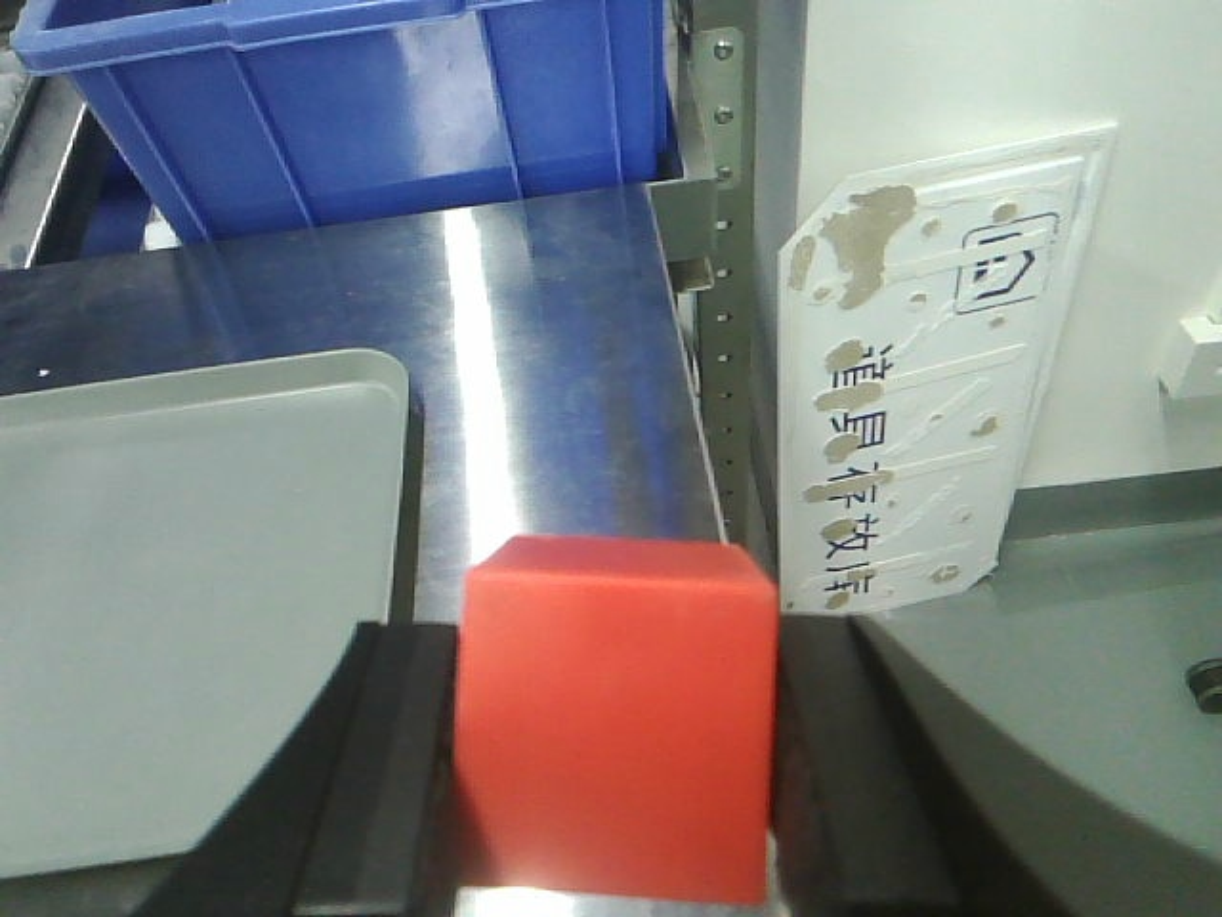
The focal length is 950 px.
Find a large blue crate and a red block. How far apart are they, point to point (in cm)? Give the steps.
Large blue crate: at (260, 115), depth ≈ 53.3 cm
Red block: at (617, 658), depth ≈ 9.7 cm
Offset in the image plane ≈ 27.6 cm
Depth offset = 53.3 − 9.7 = 43.6 cm
Distance = √(offset in the image plane² + depth offset²) = √(27.6² + 43.6²) = 51.6 cm
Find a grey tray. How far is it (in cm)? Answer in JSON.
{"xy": [201, 516], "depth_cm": 42.5}
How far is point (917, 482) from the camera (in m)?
1.08
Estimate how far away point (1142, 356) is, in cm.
104.4
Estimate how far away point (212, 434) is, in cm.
45.7
